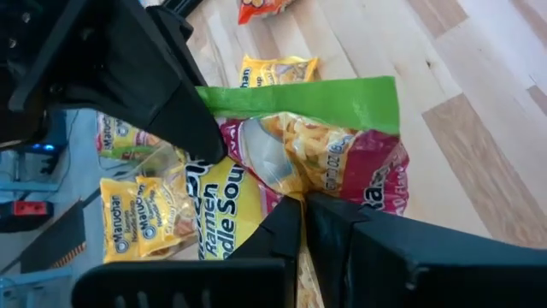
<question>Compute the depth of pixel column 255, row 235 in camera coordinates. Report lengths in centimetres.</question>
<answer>about 6.9 centimetres</answer>
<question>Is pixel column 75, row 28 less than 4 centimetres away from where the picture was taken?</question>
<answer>no</answer>
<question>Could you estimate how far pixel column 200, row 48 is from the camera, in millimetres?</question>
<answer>about 596 millimetres</answer>
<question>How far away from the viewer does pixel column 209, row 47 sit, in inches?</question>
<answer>about 22.7 inches</answer>
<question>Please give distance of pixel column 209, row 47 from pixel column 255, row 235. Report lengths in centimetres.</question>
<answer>about 58.1 centimetres</answer>
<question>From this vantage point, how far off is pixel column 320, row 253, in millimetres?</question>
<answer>about 76 millimetres</answer>
